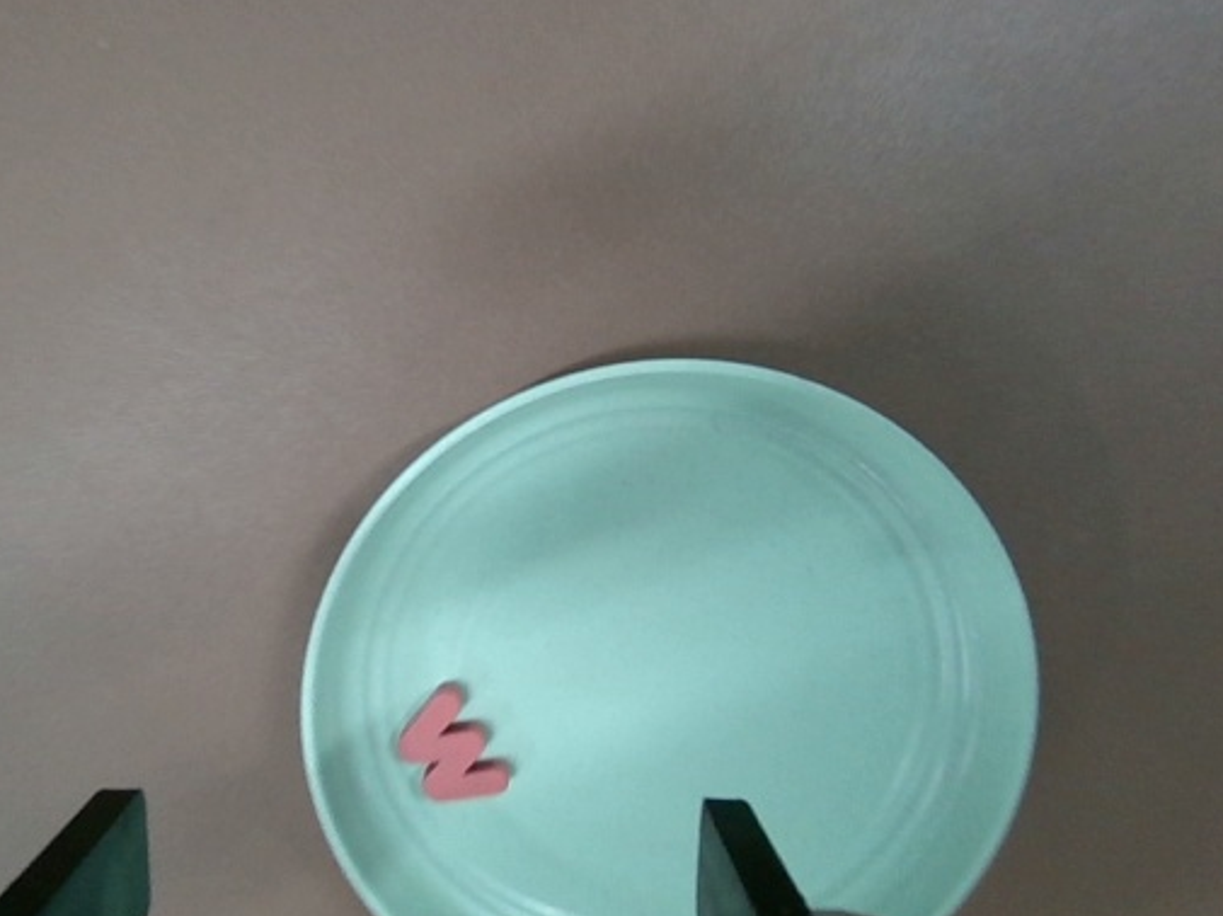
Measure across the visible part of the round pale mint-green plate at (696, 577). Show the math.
True size ≈ 19.8 cm
Edge pixels: (326, 828), (1002, 550)
Apparent size = sqrt((1002 - 326)^2 + (828 - 550)^2) = 731 px
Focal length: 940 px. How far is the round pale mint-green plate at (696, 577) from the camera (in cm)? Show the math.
Depth = focal length * true size / apparent size = 940 * 19.8 / 731 = 25.5 cm
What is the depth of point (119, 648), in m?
0.284
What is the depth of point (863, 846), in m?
0.277
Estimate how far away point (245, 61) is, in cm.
25.1
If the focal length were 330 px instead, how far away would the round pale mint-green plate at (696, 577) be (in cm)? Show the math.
Depth = focal length * true size / apparent size = 330 * 19.8 / 731 = 8.9 cm
